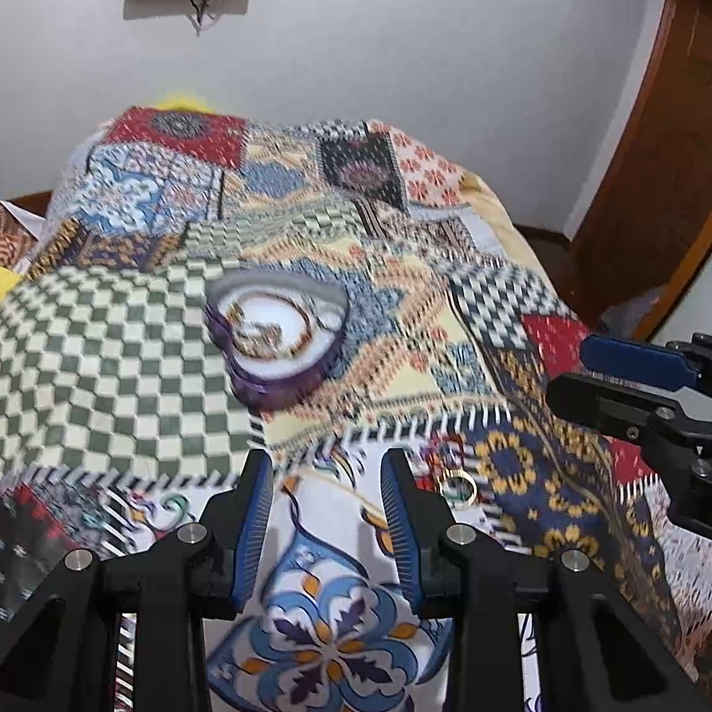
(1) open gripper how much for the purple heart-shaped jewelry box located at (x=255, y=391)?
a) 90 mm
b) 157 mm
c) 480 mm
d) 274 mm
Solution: a) 90 mm
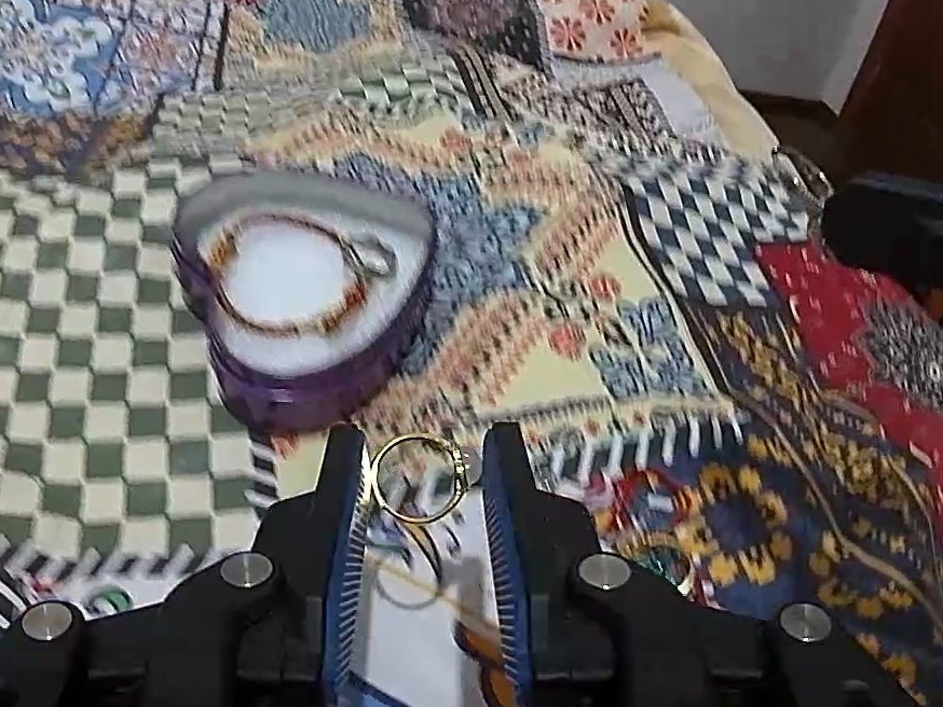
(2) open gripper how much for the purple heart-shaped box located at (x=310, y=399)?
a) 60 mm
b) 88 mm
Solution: b) 88 mm
